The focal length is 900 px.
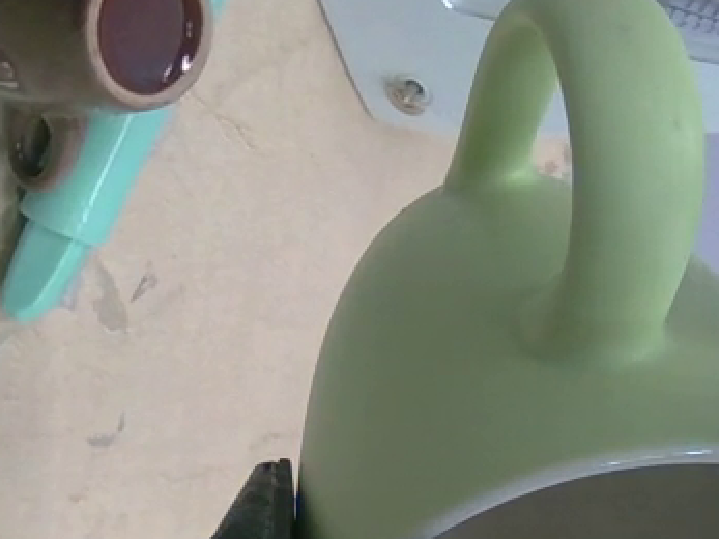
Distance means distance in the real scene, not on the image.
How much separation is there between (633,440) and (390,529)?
26 mm

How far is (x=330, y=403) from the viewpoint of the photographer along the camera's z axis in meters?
0.123

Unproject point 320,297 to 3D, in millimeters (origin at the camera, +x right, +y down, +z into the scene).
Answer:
(-21, 15, 475)

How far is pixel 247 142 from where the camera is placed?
0.402 m

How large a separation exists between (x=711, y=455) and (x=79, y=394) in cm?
32.5

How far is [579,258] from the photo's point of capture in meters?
0.096

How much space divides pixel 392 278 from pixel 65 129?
0.199m

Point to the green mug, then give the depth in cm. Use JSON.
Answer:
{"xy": [560, 380], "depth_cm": 9.9}

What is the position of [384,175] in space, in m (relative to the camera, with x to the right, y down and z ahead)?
(0.013, -0.048, 0.483)

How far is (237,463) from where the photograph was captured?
18.35 inches

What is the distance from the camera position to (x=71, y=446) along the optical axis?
0.378 meters

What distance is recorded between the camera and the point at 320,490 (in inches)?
4.31

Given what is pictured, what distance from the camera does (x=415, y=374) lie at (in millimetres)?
110

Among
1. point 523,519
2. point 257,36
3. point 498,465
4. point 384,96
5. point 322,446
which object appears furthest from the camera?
point 384,96

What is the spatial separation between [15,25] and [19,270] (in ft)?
0.329

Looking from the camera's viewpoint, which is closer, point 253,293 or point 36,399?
point 36,399

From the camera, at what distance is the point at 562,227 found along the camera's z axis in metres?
0.126

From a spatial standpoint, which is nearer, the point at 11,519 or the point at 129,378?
the point at 11,519
